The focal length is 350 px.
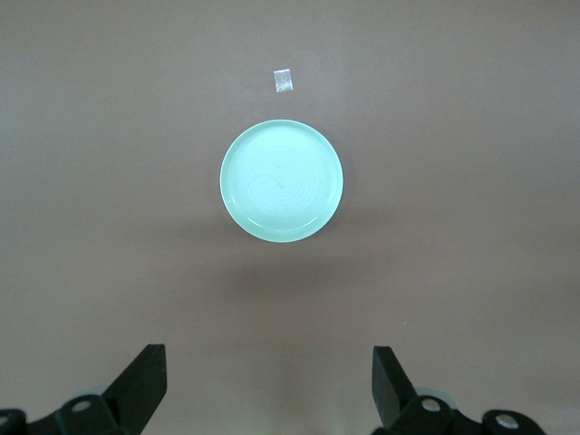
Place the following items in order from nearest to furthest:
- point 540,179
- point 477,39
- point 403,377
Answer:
point 403,377 < point 477,39 < point 540,179

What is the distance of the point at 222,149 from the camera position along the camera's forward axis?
532mm

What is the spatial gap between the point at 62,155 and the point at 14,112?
0.087m

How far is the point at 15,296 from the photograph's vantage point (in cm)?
57.4

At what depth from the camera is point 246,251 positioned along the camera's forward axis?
0.567m

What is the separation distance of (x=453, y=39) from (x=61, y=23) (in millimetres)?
558

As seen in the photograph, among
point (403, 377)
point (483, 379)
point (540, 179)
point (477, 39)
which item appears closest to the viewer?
point (403, 377)

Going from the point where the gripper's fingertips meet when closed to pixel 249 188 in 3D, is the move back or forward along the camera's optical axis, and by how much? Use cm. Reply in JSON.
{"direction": "forward", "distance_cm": 37.8}

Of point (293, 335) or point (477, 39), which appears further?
point (293, 335)

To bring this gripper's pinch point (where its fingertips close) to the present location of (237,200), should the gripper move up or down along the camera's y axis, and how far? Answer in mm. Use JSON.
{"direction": "up", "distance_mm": 94}

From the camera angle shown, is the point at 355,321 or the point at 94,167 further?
the point at 355,321

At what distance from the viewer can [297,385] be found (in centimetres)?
62.2

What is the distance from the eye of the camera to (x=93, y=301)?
57.9 cm

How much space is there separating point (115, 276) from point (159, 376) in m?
0.488

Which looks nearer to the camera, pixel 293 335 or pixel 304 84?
pixel 304 84

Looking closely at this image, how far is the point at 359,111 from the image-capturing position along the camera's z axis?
0.524m

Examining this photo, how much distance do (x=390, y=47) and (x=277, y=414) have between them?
639 millimetres

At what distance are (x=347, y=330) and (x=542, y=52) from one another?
0.521m

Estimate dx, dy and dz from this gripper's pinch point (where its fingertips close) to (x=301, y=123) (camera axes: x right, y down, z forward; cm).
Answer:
(2.3, -20.4, 34.5)

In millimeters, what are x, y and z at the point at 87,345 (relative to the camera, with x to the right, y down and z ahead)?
(-352, 213, 597)

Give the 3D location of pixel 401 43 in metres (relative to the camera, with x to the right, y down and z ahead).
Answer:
(0.156, -0.257, 0.504)

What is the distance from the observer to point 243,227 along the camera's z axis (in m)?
0.545

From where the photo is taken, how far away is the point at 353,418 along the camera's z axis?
2.102ft

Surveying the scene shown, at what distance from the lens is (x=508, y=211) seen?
561 millimetres

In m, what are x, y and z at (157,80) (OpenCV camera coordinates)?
(-0.197, -0.205, 0.507)

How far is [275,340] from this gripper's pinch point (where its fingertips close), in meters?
0.460

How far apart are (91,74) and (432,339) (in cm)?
68.6
